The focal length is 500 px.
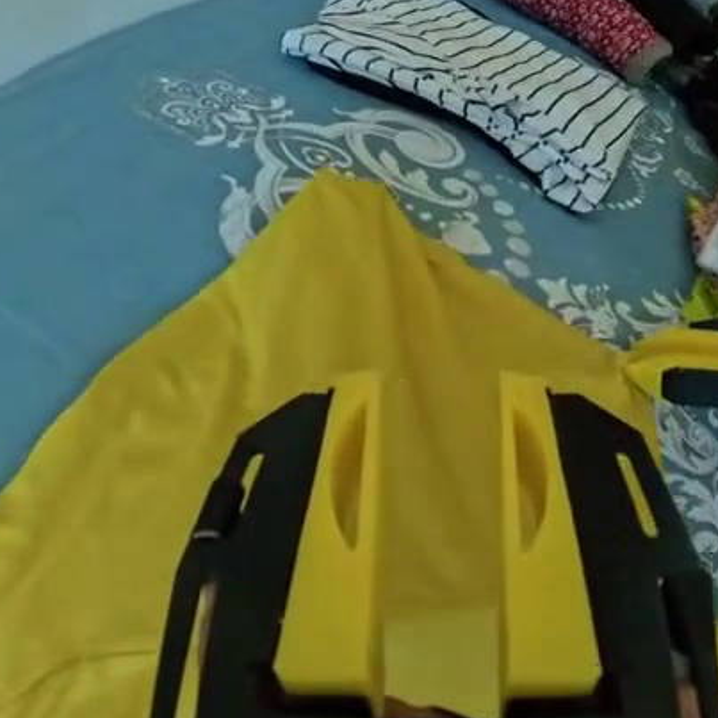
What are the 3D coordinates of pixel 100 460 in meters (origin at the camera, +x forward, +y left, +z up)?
(0.283, 0.159, -0.058)

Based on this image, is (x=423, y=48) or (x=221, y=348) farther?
(x=423, y=48)

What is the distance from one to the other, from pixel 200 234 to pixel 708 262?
54.0cm

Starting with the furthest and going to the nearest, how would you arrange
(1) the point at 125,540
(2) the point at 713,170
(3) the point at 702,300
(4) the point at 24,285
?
(2) the point at 713,170, (3) the point at 702,300, (4) the point at 24,285, (1) the point at 125,540

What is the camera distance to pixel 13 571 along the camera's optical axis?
24.5 cm

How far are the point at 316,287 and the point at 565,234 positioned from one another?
0.993 feet

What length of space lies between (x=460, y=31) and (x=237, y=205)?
20.07 inches

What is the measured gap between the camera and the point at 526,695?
0.056m

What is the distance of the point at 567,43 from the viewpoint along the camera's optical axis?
837 millimetres

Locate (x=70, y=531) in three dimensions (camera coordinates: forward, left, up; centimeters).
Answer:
(26.4, 17.6, -9.8)

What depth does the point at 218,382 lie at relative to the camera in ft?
1.072

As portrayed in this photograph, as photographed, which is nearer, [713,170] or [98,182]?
[98,182]

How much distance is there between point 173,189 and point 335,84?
0.267 meters

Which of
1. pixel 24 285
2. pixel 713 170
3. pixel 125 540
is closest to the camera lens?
pixel 125 540

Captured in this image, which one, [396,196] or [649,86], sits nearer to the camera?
[396,196]

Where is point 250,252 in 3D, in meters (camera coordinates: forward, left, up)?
(0.387, 0.086, 0.084)

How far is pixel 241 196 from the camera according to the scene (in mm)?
440

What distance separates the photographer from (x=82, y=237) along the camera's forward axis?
0.385 meters

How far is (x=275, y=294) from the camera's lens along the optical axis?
0.365 m

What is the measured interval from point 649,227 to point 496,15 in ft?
1.943

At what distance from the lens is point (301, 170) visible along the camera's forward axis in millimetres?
476

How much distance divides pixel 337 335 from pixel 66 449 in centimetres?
19.4

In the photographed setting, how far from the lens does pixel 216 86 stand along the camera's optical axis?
525 mm
